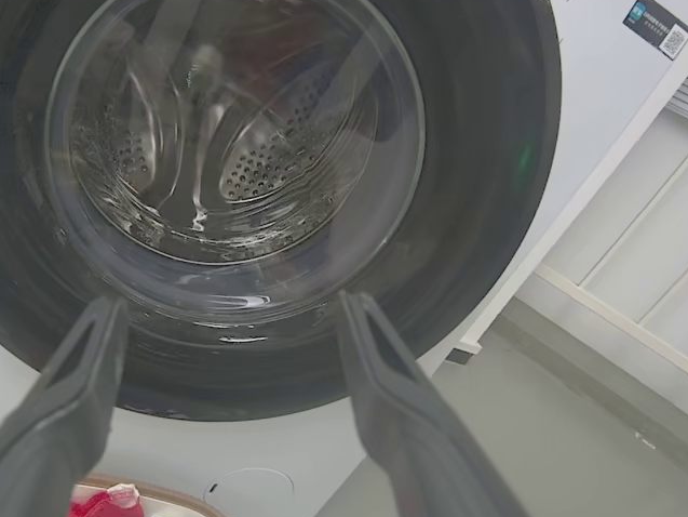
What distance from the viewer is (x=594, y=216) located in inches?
74.66

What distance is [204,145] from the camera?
45.0cm

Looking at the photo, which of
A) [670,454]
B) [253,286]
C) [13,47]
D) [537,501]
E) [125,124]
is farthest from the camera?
[670,454]

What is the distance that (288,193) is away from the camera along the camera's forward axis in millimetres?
495

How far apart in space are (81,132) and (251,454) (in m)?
0.406

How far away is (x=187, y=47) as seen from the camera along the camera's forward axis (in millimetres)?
396

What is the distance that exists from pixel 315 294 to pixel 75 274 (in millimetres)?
222

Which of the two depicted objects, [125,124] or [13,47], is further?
[125,124]

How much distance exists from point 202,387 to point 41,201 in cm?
21.9

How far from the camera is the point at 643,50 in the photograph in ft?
1.542

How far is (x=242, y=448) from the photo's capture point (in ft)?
1.968

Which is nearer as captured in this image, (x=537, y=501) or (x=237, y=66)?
(x=237, y=66)

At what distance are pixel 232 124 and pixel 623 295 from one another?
179.6 centimetres

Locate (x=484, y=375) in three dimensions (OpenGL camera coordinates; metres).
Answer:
(0.368, -0.317, -1.502)

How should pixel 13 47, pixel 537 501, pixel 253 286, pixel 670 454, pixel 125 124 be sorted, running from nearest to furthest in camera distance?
pixel 13 47 → pixel 125 124 → pixel 253 286 → pixel 537 501 → pixel 670 454

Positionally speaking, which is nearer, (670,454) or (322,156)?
(322,156)

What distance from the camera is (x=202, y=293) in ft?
1.667

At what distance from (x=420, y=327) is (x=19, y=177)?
36.4cm

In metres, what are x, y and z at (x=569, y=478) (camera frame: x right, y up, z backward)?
(0.507, -0.502, -1.285)

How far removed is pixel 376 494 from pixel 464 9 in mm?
769

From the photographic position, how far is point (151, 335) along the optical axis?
462 millimetres

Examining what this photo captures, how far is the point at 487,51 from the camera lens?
0.396 metres

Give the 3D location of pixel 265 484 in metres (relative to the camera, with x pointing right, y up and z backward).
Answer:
(-0.098, -0.280, -0.646)
